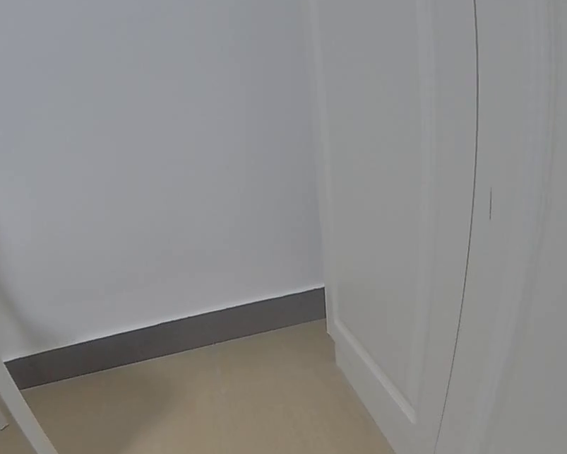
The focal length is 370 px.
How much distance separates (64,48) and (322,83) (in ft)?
1.75

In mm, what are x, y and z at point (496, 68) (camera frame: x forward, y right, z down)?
(243, 149, -122)

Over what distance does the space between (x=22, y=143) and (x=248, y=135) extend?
0.48 meters

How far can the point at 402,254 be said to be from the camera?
0.41 metres

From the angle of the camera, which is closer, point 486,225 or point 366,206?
point 486,225

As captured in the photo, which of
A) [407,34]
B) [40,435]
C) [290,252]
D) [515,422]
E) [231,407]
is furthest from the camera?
[290,252]

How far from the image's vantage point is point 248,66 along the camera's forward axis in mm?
787

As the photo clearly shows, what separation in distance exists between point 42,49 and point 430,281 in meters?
0.83

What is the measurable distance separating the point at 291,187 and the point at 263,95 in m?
0.21

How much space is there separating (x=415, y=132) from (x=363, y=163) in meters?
0.12

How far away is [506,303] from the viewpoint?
254 mm

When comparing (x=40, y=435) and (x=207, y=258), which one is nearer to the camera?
(x=40, y=435)

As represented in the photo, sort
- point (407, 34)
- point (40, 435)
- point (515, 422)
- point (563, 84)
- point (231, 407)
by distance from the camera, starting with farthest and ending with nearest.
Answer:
point (231, 407)
point (40, 435)
point (407, 34)
point (515, 422)
point (563, 84)

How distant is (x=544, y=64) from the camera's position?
201 mm

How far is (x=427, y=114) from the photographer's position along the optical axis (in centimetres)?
33.2

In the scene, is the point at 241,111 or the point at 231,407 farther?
the point at 241,111

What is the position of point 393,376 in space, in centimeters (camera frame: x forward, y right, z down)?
(46.1, 15.5, 20.0)

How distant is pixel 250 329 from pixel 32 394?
1.990 feet

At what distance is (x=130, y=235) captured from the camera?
2.612 ft

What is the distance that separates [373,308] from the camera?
50.6cm

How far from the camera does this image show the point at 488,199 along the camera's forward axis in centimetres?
26.9

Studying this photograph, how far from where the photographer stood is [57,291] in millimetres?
771

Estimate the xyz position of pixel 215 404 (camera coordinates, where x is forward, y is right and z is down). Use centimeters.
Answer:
(67.6, -14.2, 35.6)
